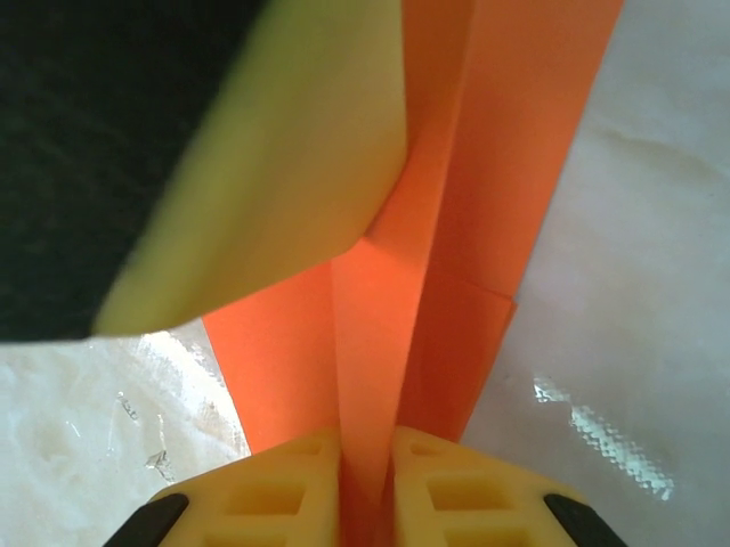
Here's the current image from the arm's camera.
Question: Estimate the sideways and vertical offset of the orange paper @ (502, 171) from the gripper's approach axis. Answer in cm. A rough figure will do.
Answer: Right by 3 centimeters, then up by 5 centimeters.

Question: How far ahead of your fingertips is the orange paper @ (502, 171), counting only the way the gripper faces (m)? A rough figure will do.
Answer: 0.02 meters.

